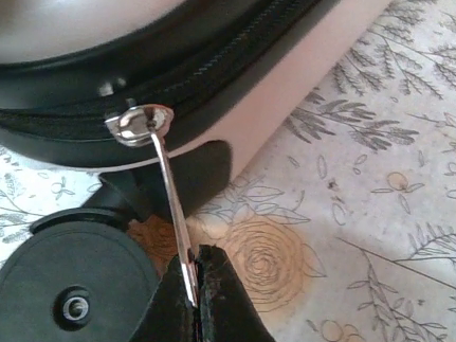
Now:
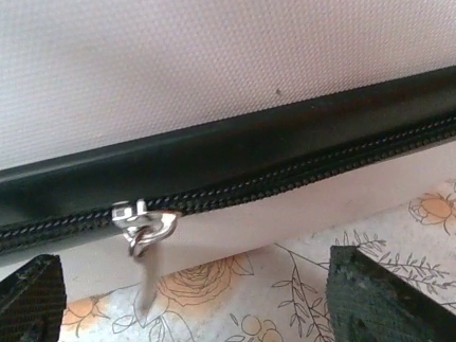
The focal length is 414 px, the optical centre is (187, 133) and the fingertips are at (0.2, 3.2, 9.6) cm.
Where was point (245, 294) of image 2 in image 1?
[321, 298]
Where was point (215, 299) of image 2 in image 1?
[288, 304]
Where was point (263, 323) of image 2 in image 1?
[344, 328]
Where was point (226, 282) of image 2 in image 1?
[298, 285]
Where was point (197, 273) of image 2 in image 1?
[265, 277]
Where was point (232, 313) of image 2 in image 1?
[309, 319]
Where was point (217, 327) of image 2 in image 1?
[295, 335]
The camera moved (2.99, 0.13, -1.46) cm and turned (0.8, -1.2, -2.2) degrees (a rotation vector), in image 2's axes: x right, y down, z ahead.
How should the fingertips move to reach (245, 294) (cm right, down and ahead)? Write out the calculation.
In image 1: (321, 298)
Lens distortion: small
Without the rotation = (321, 298) rotated by (-0.8, 1.2, 2.2) degrees = (325, 311)
Disparity in x = 325 − 245 = 80 px
Pixels from centre = 325 − 187 = 138 px
Depth = (focal length × move right − pixels from centre × move ahead) / disparity = (414 × 2.99 − 138 × (-1.46)) / 80 = (1237.86 − (-201.48)) / 80 = 1439.34 / 80 = 18.0 cm
Right of the camera = (x − centre x) × depth / focal length = (245 − 187) × 18.0 / 414 = 2.5 cm
Down from the camera = (y − centre y) × depth / focal length = (294 − 133) × 18.0 / 414 = 7.0 cm
Offset = (right, down, depth) − fingertips = (2.5, 7.0, 18.0) − (0.2, 3.2, 9.6) = (2.3, 3.8, 8.4) cm
If I closed now, would that point be between the fingertips? no
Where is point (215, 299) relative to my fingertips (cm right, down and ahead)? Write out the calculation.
In image 1: (288, 304)
Lens distortion: small
Without the rotation = (288, 304) rotated by (-0.8, 1.2, 2.2) degrees = (291, 316)
Disparity in x = 291 − 215 = 76 px
Pixels from centre = 291 − 187 = 104 px
Depth = (focal length × move right − pixels from centre × move ahead) / disparity = (414 × 2.99 − 104 × (-1.46)) / 76 = (1237.86 − (-151.84)) / 76 = 1389.7 / 76 = 18.3 cm
Right of the camera = (x − centre x) × depth / focal length = (215 − 187) × 18.3 / 414 = 1.2 cm
Down from the camera = (y − centre y) × depth / focal length = (299 − 133) × 18.3 / 414 = 7.3 cm
Offset = (right, down, depth) − fingertips = (1.2, 7.3, 18.3) − (0.2, 3.2, 9.6) = (1.0, 4.1, 8.7) cm
If I closed now, would that point be between the fingertips? no
